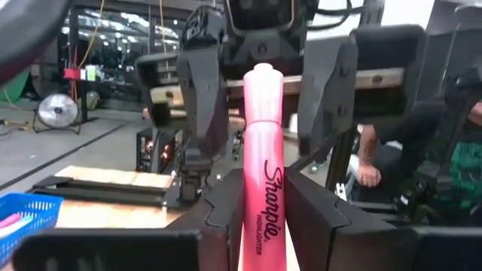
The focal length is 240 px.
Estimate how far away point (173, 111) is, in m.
0.20
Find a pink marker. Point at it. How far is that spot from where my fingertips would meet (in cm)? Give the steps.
Where the fingertips would meet: at (265, 180), depth ≈ 11.0 cm
Pink marker: at (263, 221), depth ≈ 8.7 cm
Forward = object depth - fingertip depth = 8.7 - 11.0 = -2.3 cm
Right of the fingertips ≈ -0.2 cm
Down from the fingertips ≈ 1.1 cm
Total distance = √(forward² + right² + down²) = √((-2.3)² + (-0.2)² + 1.1²) = 2.6 cm
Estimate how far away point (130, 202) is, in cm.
60.3
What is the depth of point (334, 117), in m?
0.15
